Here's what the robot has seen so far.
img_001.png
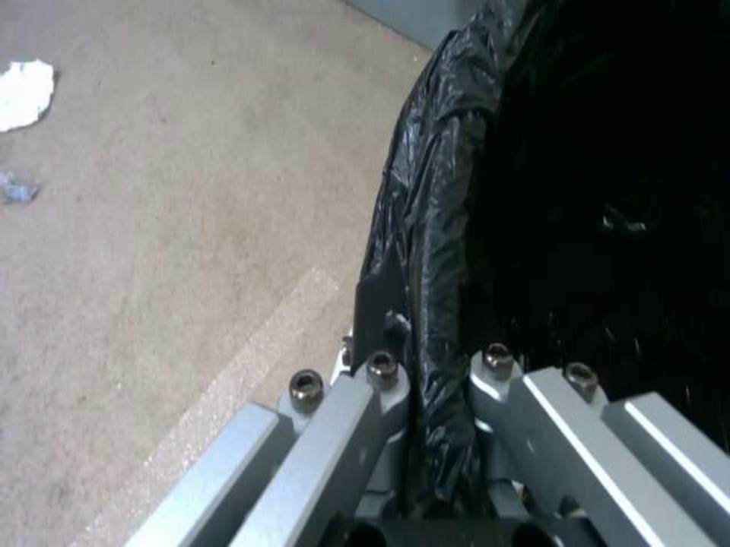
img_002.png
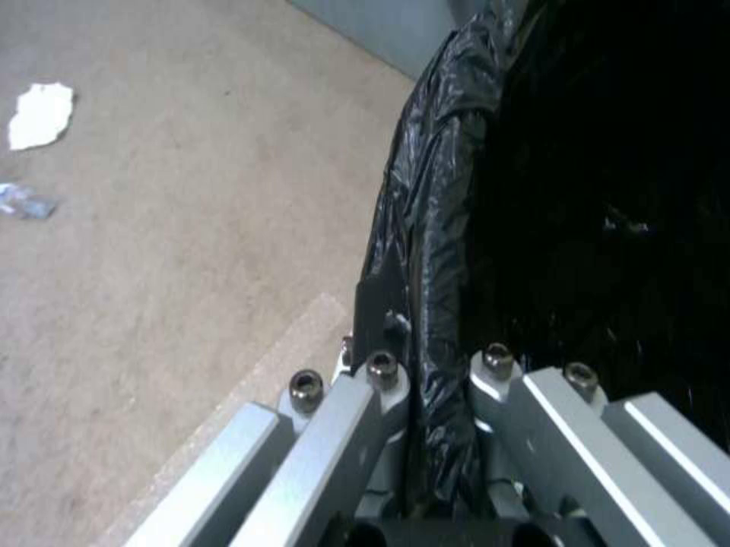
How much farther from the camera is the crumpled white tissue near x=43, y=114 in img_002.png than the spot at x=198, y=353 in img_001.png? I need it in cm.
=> 31.0 centimetres
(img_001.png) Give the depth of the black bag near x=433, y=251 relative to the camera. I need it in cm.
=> approximately 11.7 centimetres
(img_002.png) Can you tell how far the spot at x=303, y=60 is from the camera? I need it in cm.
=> approximately 73.4 centimetres
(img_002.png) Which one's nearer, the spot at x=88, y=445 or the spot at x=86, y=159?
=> the spot at x=88, y=445
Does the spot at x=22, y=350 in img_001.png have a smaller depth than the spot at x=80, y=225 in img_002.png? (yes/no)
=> yes
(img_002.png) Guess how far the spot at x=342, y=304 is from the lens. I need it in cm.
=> approximately 47.2 centimetres
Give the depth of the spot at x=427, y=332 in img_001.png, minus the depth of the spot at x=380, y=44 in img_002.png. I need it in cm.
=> -56.4 centimetres
